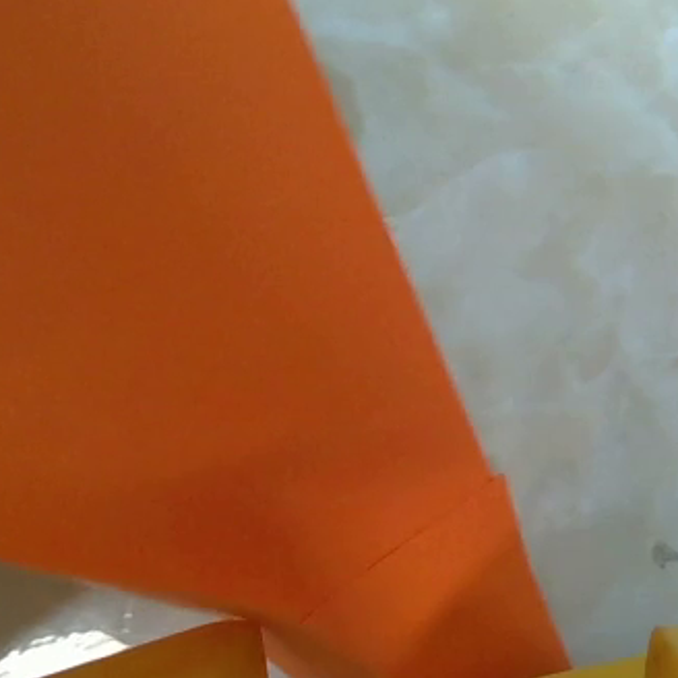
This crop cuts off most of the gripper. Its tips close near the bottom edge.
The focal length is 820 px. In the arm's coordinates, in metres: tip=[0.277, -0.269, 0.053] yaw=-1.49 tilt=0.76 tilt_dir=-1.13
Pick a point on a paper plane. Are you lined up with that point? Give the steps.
Paper plane: pixel (114, 257)
Spot straight below the gripper: (294, 558)
Gap right in the image ~ -0.021 m
Gap up in the image ~ 0.045 m
Image right, in the arm's axes = (cos(yaw), sin(yaw)) = (cos(-1.49), sin(-1.49)) = (0.081, -0.997)
Image up, in the arm's axes = (-sin(yaw), cos(yaw)) = (0.997, 0.081)
Move = gap right * image right + gap up * image up = -0.021 * (0.081, -0.997) + 0.045 * (0.997, 0.081) = (0.043, 0.025) m
Goal = tip + move = (0.277, -0.269) + (0.043, 0.025) = (0.320, -0.244) m
Length of the move = sqrt(0.043**2 + 0.025**2) = 0.050 m
Lined up (within 0.02 m)? 0.050 >= 0.02, so no
